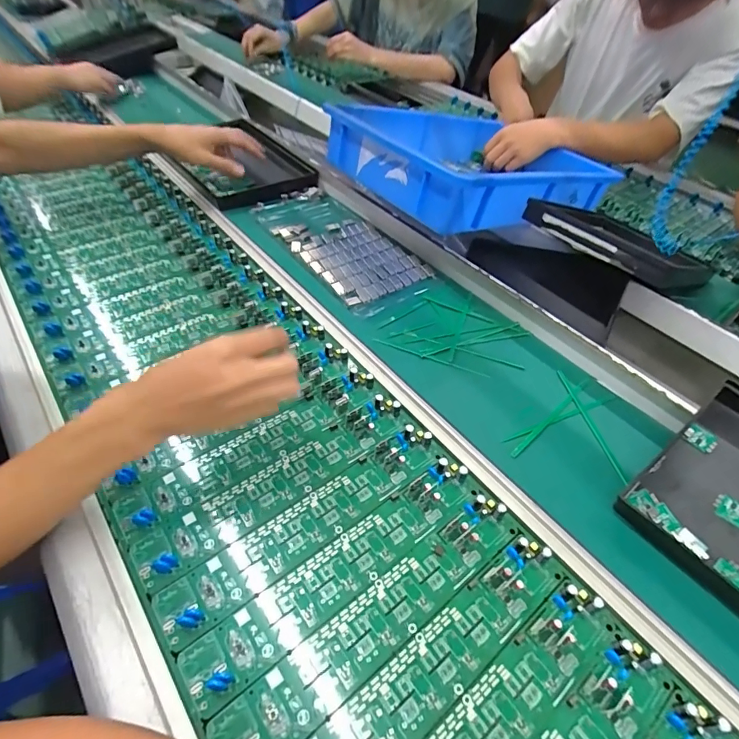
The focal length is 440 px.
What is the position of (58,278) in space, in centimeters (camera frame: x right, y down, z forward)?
(-43.2, -12.7, 61.1)

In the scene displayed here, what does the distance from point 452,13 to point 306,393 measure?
4.598 ft

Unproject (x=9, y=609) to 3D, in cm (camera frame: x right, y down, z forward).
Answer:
(-93.2, 62.3, 114.2)

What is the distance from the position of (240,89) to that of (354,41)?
1.247 feet

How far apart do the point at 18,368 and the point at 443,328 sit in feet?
1.585

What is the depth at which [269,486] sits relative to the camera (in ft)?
1.348

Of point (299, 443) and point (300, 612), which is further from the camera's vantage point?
point (299, 443)

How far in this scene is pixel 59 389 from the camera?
1.548 ft

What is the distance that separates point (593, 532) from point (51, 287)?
714 millimetres

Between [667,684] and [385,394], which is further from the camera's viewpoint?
[385,394]

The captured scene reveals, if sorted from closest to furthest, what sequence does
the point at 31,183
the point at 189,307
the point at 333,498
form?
the point at 333,498
the point at 189,307
the point at 31,183

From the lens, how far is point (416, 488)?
41.3cm

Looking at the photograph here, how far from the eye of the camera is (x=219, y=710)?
0.298 m

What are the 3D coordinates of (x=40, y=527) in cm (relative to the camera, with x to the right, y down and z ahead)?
(-25.6, 12.3, 34.2)

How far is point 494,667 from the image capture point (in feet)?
1.065

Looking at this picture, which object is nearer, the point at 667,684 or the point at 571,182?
the point at 667,684

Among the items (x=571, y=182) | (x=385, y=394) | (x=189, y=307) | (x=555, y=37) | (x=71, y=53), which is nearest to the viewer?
(x=385, y=394)

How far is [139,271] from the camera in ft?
2.069

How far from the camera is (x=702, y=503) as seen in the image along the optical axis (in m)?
0.393

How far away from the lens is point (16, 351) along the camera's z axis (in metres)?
0.490

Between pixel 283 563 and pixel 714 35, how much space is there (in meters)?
1.075

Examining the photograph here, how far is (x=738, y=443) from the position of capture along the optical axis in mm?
416

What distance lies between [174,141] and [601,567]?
2.614 feet
